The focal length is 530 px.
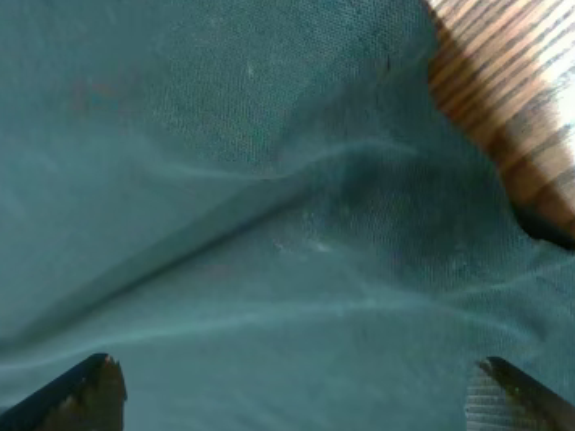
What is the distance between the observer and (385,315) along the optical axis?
0.640 ft

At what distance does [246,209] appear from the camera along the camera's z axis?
194mm

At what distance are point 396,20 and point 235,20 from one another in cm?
4.8

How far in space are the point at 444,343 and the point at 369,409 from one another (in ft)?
0.217

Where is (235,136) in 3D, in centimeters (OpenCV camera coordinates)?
(-1.7, -2.7, 17.5)

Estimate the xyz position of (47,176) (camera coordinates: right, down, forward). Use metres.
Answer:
(-0.111, -0.018, 0.242)

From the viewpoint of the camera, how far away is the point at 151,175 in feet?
0.681

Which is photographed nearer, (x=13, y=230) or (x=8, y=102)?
(x=8, y=102)

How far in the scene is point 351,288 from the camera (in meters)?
0.190

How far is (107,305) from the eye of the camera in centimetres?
28.7

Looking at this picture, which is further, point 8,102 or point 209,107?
point 8,102

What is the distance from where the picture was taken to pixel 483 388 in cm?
8.9

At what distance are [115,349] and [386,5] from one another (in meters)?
0.270

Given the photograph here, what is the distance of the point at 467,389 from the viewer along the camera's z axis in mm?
200

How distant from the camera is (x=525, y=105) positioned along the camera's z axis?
127 mm

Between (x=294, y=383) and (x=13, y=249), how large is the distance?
7.10 inches

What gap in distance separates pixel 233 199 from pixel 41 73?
0.090 m

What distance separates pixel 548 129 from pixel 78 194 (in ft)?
0.641

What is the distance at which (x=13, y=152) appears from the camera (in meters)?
0.243

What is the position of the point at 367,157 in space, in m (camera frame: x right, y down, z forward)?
(0.024, -0.017, 0.156)

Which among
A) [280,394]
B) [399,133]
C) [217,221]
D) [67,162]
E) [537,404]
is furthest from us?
[280,394]

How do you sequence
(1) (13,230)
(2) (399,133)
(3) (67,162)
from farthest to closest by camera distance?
(1) (13,230) → (3) (67,162) → (2) (399,133)

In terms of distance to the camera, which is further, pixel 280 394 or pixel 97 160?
pixel 280 394
